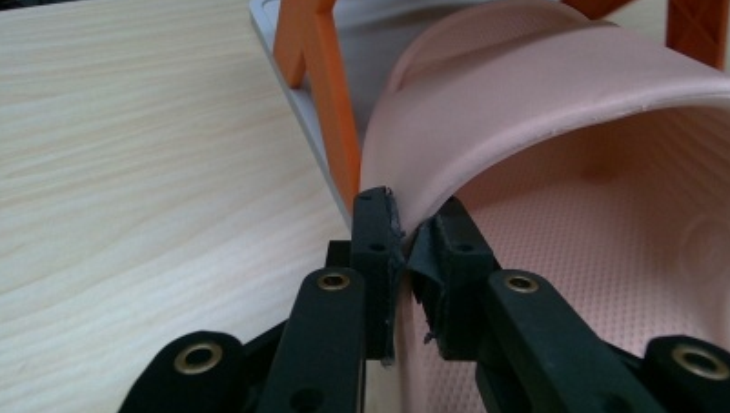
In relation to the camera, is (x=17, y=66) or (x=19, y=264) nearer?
(x=19, y=264)

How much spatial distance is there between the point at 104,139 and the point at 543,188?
23.5 centimetres

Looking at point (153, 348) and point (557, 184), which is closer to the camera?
point (153, 348)

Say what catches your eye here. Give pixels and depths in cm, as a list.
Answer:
- orange leg (321, 84): 16.3 cm

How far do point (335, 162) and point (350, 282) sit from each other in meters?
0.109

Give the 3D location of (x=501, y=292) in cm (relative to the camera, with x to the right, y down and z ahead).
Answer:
(2.4, 1.5, 7.0)

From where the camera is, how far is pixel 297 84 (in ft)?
0.755

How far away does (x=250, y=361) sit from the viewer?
0.208 feet

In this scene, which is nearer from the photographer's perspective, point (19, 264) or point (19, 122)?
point (19, 264)

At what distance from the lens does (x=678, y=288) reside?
0.522 ft

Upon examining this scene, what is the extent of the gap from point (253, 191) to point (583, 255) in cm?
15.9

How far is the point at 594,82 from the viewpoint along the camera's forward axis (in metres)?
0.093

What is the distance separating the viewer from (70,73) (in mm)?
252

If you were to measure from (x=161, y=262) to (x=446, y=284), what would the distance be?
14.7 cm

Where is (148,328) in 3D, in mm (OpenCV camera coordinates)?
(-88, 49, 161)

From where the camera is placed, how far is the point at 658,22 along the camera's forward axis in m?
0.331

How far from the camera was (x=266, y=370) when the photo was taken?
0.220ft

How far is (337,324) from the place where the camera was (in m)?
0.062
